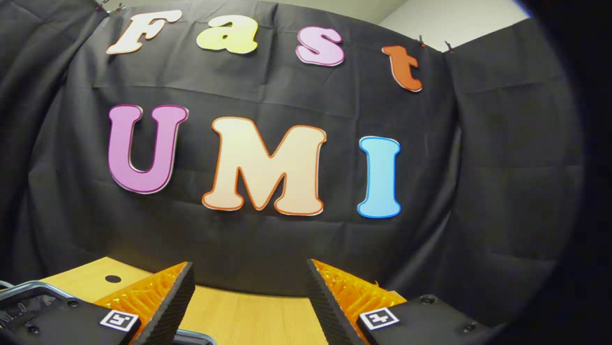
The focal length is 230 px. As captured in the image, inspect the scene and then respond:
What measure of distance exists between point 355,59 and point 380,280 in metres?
1.027

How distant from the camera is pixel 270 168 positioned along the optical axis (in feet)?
2.249

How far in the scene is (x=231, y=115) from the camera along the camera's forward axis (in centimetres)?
66.3

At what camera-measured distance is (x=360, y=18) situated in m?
1.972

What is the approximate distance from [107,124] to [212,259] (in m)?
0.635

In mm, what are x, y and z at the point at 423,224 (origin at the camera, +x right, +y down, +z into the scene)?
(520, 246, 842)

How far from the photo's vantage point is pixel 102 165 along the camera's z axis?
50.1 centimetres

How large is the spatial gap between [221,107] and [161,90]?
0.227 metres

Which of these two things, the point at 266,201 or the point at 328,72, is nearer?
the point at 266,201

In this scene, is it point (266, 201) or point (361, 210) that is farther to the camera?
point (361, 210)

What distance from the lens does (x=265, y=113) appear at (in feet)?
2.314

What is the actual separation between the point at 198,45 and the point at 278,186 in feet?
2.242

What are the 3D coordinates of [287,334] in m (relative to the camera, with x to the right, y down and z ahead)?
(-0.011, 0.501, 0.461)

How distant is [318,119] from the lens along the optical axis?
762mm

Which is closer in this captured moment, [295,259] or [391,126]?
[295,259]

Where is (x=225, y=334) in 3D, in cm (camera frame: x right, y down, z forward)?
(-16.8, 47.7, 40.3)

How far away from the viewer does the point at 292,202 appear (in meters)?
0.701

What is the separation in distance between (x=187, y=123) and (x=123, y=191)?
330 mm

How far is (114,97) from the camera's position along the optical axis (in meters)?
0.520

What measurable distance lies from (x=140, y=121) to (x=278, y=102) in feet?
1.544

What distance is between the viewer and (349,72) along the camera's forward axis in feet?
2.688
